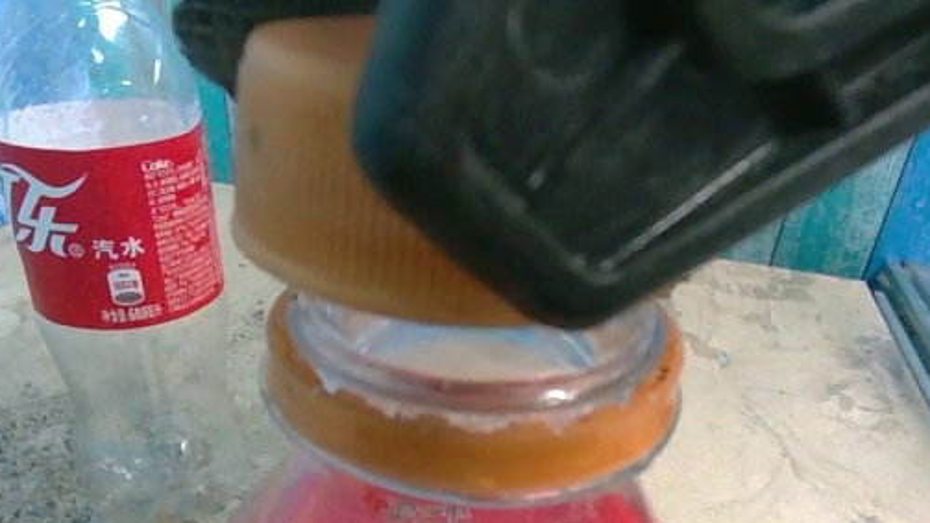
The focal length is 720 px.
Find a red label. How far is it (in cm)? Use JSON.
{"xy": [115, 222], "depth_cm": 23.3}
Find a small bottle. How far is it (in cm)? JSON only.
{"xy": [89, 97], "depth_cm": 22.1}
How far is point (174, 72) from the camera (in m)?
0.237
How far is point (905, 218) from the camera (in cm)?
62.6
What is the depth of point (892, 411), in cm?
42.8
